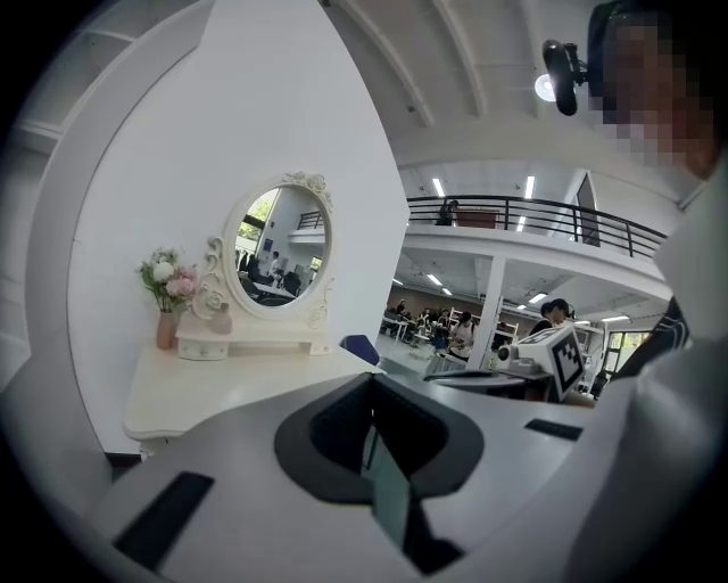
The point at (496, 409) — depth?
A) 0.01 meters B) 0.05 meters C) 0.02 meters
B

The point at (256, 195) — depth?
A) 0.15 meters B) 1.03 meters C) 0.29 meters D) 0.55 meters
D

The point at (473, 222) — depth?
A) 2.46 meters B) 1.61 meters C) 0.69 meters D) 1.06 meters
A

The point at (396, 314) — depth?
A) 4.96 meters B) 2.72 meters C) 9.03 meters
A

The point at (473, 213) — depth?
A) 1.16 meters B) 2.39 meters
B

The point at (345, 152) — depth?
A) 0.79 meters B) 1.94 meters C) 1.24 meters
A

